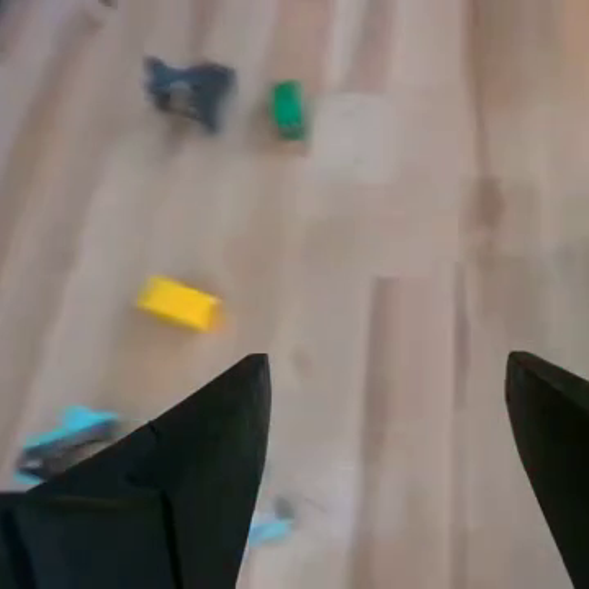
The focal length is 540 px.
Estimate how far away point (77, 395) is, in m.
0.276
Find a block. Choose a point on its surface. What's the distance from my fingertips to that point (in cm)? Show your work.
Where the fingertips would meet: at (401, 382), depth ≈ 10.9 cm
Block: at (169, 300), depth ≈ 27.1 cm
Forward = object depth − fingertip depth = 27.1 − 10.9 = 16.2 cm
Right of the fingertips ≈ -10.2 cm
Down from the fingertips ≈ -1.4 cm
Total distance = √(forward² + right² + down²) = √(16.2² + (-10.2)² + (-1.4)²) = 19.2 cm
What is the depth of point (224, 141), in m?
0.336
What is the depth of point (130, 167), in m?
0.336
